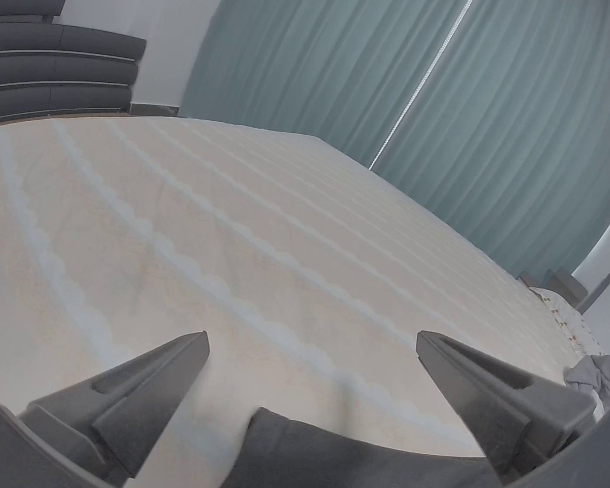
Q1. The spot at pixel column 333, row 89: less than 57 cm from camera? Write 1 for yes and 0 for no.
A1. 0

Q2. Tell me how far into the scene the spot at pixel column 214, row 145 sits, measured from the camera. Report lengths in cm. Roughly is fine.
A2. Approximately 36 cm.

Q3. What's the depth to the spot at pixel column 312, row 80? Report lengths in cm. Roughly is fine.
A3. Approximately 122 cm.

Q4. How much is the distance from the spot at pixel column 393, row 104 to the spot at pixel column 343, row 67? Report lengths in cm. Roughly is fine.
A4. Approximately 38 cm.

